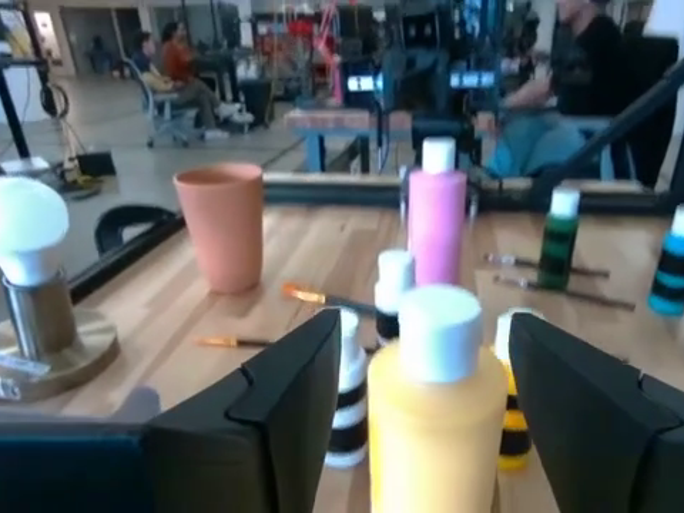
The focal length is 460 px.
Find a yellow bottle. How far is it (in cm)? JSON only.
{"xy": [436, 392], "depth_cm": 14.8}
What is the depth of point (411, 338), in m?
0.149
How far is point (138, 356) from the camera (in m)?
0.393
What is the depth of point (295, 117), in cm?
172.7
